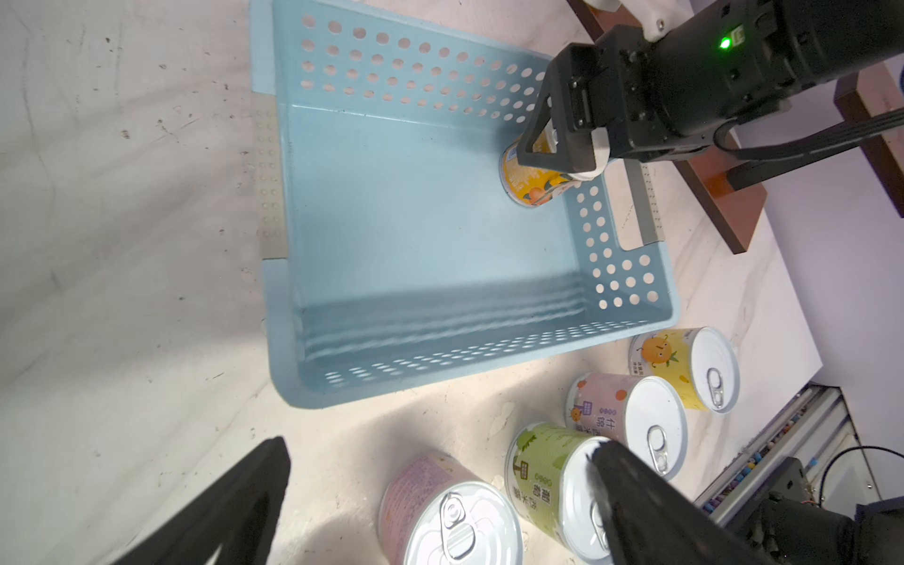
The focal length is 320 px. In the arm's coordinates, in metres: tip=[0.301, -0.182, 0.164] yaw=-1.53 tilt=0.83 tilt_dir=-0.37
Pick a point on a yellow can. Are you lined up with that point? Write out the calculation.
Yellow can: at (533, 189)
Going straight down, the gripper lands at: (361, 409)
Gap right in the picture ≈ 0.138 m
Gap up in the picture ≈ 0.176 m
Picture right, in the arm's axes = (cos(yaw), sin(yaw)) = (cos(-1.53), sin(-1.53)) = (0.041, -0.999)
Picture up, in the arm's axes = (-sin(yaw), cos(yaw)) = (0.999, 0.041)
Move = gap right × picture right + gap up × picture up = 0.138 × (0.041, -0.999) + 0.176 × (0.999, 0.041) = (0.181, -0.131) m
Target = tip + move = (0.301, -0.182) + (0.181, -0.131) = (0.482, -0.313) m
Distance to move = √(0.181² + (-0.131)²) = 0.223 m
Lined up (within 0.02 m)? 0.223 ≥ 0.02, so no
